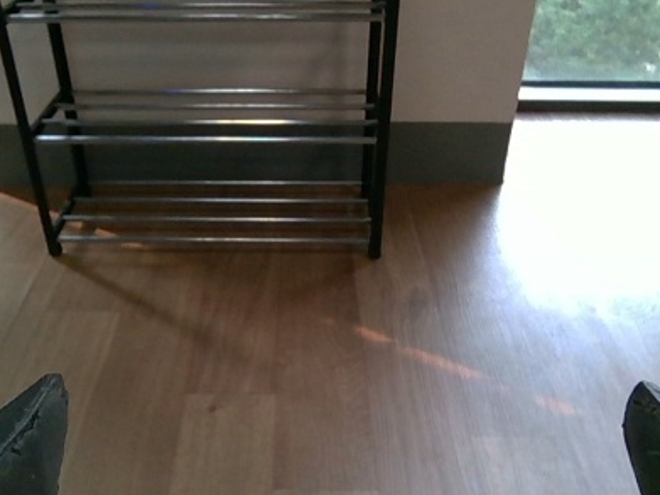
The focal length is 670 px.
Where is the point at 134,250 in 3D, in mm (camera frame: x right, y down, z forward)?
(-304, 5, 1026)

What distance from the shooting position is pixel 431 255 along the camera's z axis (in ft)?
3.406

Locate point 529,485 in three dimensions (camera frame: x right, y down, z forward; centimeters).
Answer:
(20.1, 24.1, 68.9)

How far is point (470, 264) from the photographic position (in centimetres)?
102.2

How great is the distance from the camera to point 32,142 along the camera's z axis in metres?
0.976

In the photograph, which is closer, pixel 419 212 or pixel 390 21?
pixel 390 21

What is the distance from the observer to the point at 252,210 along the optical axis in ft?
3.788

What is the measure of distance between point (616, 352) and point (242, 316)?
47.9 cm

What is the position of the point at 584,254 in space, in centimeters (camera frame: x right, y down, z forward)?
(39.0, 1.0, 105.4)

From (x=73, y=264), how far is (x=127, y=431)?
14.07 inches

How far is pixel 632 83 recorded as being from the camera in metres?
1.592

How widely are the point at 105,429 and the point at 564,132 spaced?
1136 mm

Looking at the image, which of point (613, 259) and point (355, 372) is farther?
point (613, 259)

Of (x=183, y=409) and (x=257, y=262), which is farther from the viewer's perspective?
(x=257, y=262)

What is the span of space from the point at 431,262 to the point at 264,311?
0.275 metres

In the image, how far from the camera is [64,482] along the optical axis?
0.670 meters

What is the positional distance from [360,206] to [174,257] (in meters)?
0.336

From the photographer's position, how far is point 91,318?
880mm

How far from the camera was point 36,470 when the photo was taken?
0.084 meters

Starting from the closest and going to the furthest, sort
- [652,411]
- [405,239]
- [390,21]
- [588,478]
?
[652,411], [588,478], [390,21], [405,239]

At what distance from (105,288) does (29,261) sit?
0.151m

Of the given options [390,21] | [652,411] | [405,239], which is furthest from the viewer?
[405,239]

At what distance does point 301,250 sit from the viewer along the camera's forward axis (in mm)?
1042
